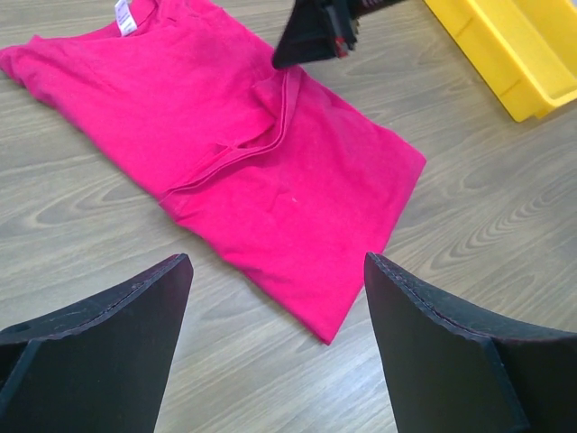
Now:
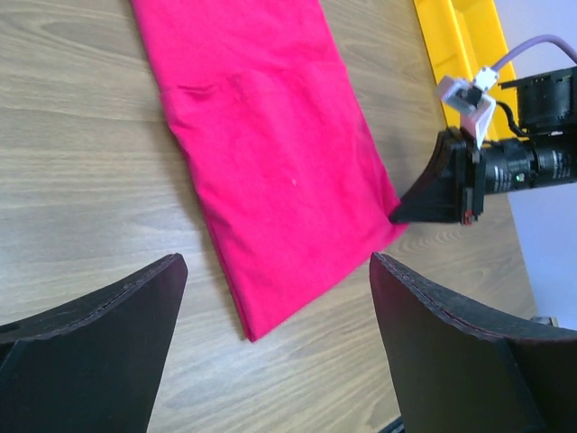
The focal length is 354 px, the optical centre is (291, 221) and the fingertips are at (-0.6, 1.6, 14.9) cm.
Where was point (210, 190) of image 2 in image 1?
[232, 252]
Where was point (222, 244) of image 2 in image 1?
[263, 286]
